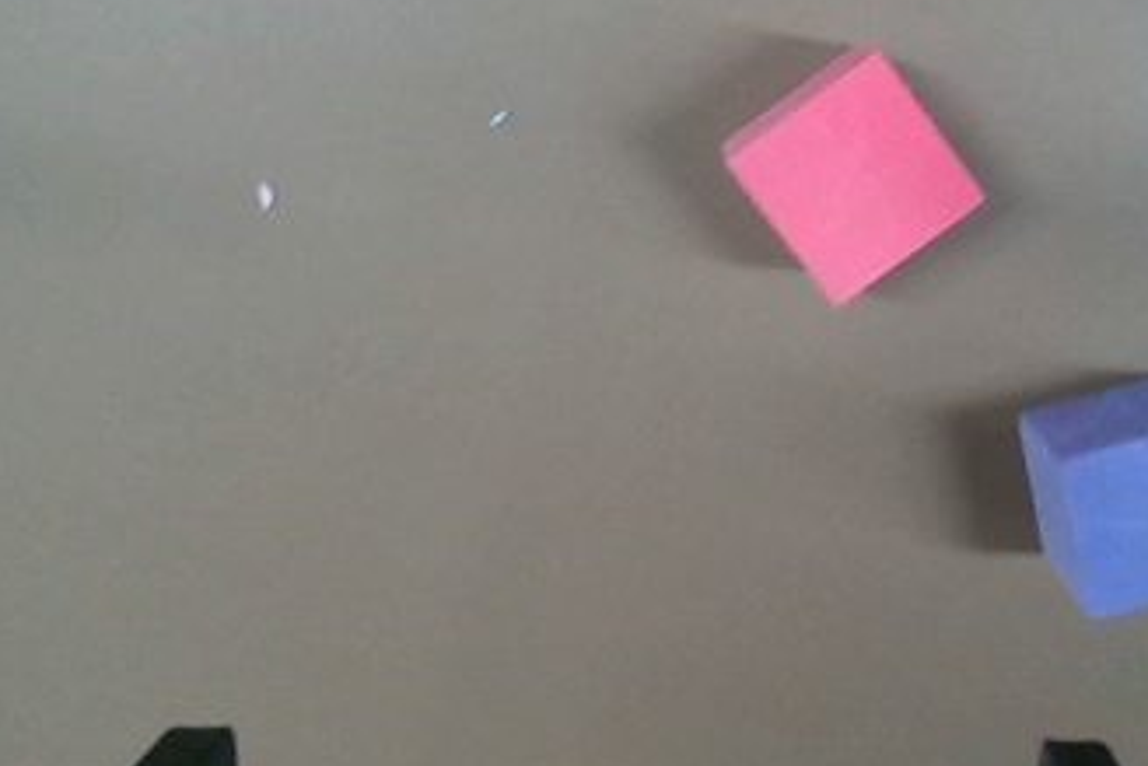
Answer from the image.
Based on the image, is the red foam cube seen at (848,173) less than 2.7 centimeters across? No.
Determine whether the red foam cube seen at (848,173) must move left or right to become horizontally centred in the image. Left.
